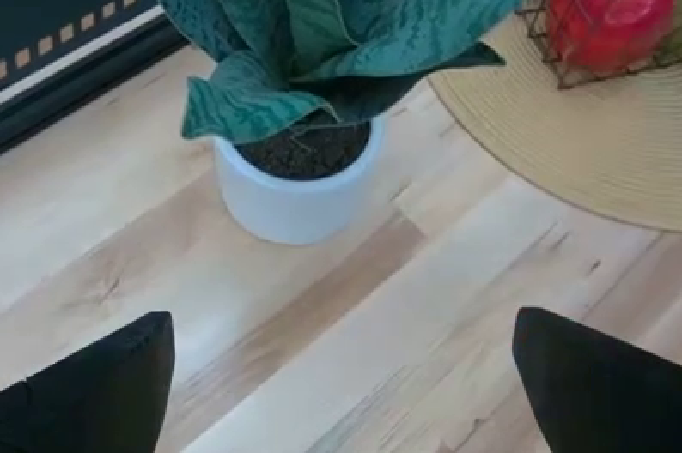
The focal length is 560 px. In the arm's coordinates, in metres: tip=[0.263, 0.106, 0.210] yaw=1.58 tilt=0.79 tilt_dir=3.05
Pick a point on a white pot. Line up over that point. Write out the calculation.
White pot: pixel (294, 213)
Going straight down, the gripper lands at: (275, 440)
Offset right in the image ≈ 0.006 m
Offset up in the image ≈ 0.118 m
Image right, in the arm's axes = (cos(yaw), sin(yaw)) = (cos(1.58), sin(1.58)) = (-0.009, 1.000)
Image up, in the arm's axes = (-sin(yaw), cos(yaw)) = (-1.000, -0.009)
Move = offset right · image right + offset up · image up = 0.006 · (-0.009, 1.000) + 0.118 · (-1.000, -0.009) = (-0.118, 0.005) m
New position = tip + move = (0.263, 0.106) + (-0.118, 0.005) = (0.145, 0.111) m
Distance to move = √((-0.118)² + 0.005²) = 0.118 m
Already lined up (within 0.02 m)? 0.118 ≥ 0.02, so no
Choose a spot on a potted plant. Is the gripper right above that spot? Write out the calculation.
Potted plant: pixel (404, 18)
Going straight down, the gripper lands at: (275, 440)
Offset right in the image ≈ 0.037 m
Offset up in the image ≈ 0.138 m
Image right, in the arm's axes = (cos(yaw), sin(yaw)) = (cos(1.58), sin(1.58)) = (-0.009, 1.000)
Image up, in the arm's axes = (-sin(yaw), cos(yaw)) = (-1.000, -0.009)
Move = offset right · image right + offset up · image up = 0.037 · (-0.009, 1.000) + 0.138 · (-1.000, -0.009) = (-0.138, 0.036) m
New position = tip + move = (0.263, 0.106) + (-0.138, 0.036) = (0.125, 0.142) m
Distance to move = √((-0.138)² + 0.036²) = 0.143 m
Lined up (within 0.02 m)? 0.143 ≥ 0.02, so no
